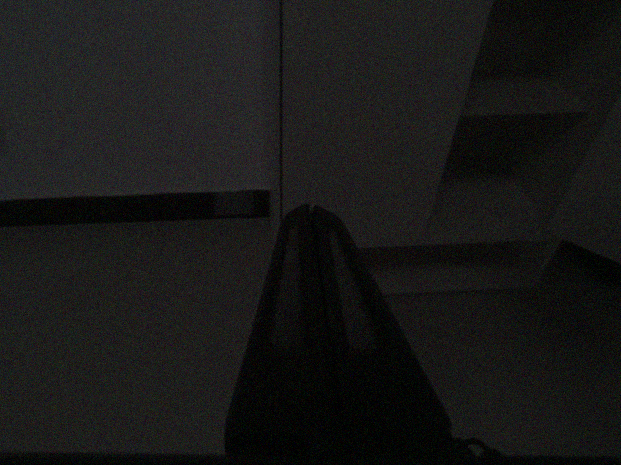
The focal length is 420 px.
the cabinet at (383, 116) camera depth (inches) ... 25
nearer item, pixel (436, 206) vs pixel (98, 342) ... pixel (98, 342)
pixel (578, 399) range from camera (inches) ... 30
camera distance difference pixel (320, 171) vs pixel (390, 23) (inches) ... 5
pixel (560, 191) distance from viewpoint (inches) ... 32
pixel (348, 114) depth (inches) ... 24
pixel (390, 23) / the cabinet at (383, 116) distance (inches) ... 5
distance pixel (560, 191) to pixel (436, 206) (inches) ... 9
